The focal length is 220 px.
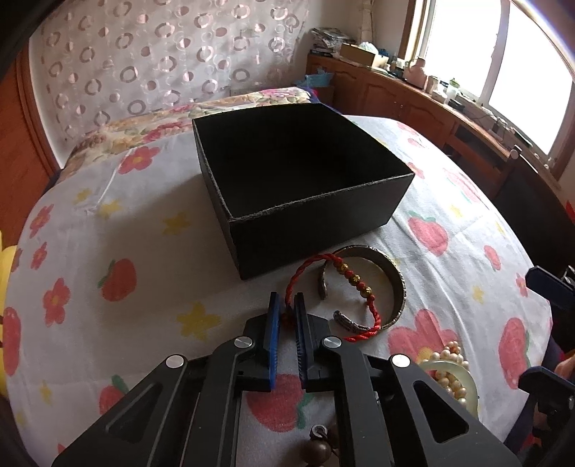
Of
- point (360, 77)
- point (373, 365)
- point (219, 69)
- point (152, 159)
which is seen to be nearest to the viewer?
point (373, 365)

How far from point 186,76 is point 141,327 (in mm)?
1951

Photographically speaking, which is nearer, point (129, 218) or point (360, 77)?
point (129, 218)

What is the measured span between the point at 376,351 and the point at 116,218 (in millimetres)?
228

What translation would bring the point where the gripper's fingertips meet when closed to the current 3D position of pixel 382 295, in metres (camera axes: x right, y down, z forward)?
(0.065, 0.000, 0.006)

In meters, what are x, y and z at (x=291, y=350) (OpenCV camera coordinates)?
(0.003, 0.059, 0.113)

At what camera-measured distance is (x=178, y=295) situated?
0.12 meters

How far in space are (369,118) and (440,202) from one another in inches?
8.48

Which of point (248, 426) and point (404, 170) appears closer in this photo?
point (248, 426)

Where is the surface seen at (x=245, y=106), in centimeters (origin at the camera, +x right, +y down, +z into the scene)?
(-21.2, -70.0, 94.9)

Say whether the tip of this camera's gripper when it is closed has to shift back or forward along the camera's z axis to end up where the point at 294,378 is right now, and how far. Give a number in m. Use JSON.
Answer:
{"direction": "back", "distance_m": 0.027}

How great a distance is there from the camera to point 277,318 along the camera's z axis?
0.322ft

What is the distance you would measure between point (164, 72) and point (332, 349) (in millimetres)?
1996

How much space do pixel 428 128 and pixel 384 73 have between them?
1.871ft

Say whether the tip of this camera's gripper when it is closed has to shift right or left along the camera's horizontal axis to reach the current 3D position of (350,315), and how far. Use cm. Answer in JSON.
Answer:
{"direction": "right", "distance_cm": 3.9}

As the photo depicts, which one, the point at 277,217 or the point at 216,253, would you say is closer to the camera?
the point at 277,217

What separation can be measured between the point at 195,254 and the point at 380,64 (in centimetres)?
182.6

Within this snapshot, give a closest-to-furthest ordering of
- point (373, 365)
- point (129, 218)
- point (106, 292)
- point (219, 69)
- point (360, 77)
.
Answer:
point (373, 365) → point (106, 292) → point (129, 218) → point (360, 77) → point (219, 69)

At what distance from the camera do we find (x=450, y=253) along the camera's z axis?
0.538 feet

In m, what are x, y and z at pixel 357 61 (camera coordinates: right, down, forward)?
(0.526, -1.375, 1.176)

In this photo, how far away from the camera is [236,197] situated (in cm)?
17.5

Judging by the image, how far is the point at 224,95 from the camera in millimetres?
1563

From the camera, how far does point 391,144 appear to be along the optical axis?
0.27 m

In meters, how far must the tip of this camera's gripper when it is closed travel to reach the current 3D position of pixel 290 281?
0.01

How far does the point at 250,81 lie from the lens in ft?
5.02

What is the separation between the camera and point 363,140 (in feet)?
0.52

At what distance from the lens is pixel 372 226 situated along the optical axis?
160 mm
